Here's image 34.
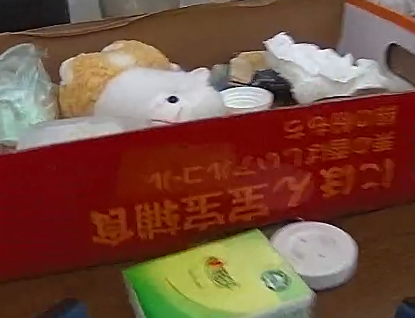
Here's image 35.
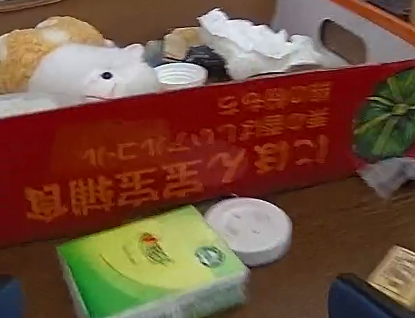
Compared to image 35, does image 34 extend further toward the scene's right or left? left
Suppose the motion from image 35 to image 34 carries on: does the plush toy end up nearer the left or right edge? right
